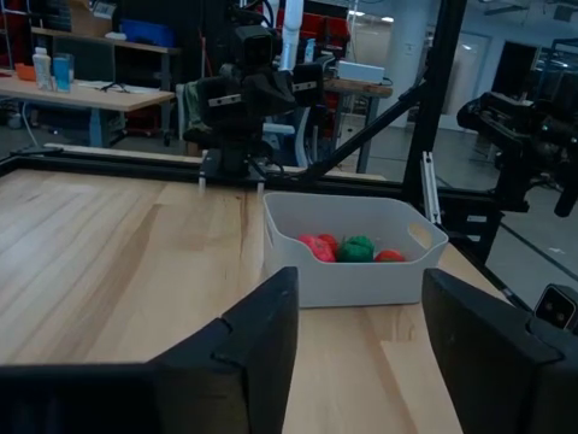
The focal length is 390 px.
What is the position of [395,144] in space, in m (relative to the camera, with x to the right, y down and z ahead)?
(0.950, -0.647, 3.396)

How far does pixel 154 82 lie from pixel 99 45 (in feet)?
2.37

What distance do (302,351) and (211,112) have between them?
35.8 cm

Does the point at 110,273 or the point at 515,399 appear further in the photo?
the point at 110,273

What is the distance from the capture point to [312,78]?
0.60 m

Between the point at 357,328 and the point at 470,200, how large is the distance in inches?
20.87

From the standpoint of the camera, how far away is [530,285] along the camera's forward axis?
2368 mm

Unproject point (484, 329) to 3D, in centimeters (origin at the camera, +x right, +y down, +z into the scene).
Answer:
(3.7, 2.1, 6.9)

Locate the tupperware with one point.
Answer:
(347, 258)

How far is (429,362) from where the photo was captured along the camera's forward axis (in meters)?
0.35

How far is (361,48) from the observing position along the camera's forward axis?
4115 millimetres

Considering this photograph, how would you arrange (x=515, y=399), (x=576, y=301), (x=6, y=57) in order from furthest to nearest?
(x=6, y=57)
(x=576, y=301)
(x=515, y=399)

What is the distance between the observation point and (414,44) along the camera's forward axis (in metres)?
4.30

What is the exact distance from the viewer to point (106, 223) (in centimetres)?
54.9

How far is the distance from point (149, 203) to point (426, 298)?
59.7 cm

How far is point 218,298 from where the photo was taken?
412 mm

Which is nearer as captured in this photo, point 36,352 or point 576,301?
point 36,352

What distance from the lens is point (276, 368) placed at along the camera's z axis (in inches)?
3.09
